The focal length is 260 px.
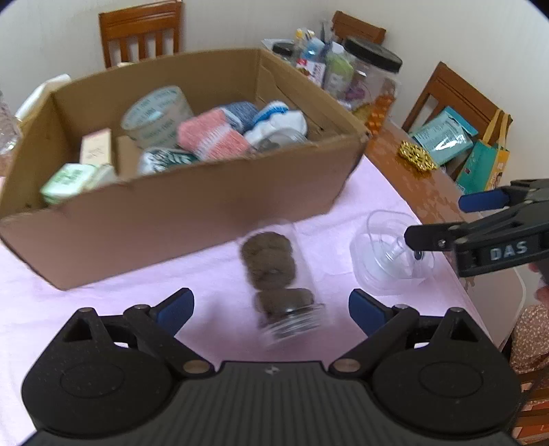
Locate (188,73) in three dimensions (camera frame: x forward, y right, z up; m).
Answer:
(0.266, -0.105, 0.199)

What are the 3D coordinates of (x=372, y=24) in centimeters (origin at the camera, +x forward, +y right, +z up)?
(88.0, 49.9, 102.1)

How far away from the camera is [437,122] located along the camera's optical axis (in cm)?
73.0

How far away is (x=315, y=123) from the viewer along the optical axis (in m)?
0.241

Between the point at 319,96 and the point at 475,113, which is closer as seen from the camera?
the point at 319,96

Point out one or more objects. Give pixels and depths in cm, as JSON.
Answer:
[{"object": "pink cloth", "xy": [103, 309], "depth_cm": 17.2}, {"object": "cardboard box", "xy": [192, 213], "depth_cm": 16.7}]

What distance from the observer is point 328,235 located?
0.251 meters

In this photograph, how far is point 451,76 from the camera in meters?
0.653

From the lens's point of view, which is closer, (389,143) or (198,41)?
(389,143)

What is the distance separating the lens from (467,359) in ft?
0.164

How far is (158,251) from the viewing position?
18.8 centimetres

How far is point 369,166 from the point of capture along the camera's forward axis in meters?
0.329

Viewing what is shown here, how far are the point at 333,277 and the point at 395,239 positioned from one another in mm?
94

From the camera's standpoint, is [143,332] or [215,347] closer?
[143,332]

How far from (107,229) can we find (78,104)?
0.219 m

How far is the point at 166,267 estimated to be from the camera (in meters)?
0.204

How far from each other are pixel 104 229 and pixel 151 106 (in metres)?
0.204

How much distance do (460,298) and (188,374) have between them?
0.983ft
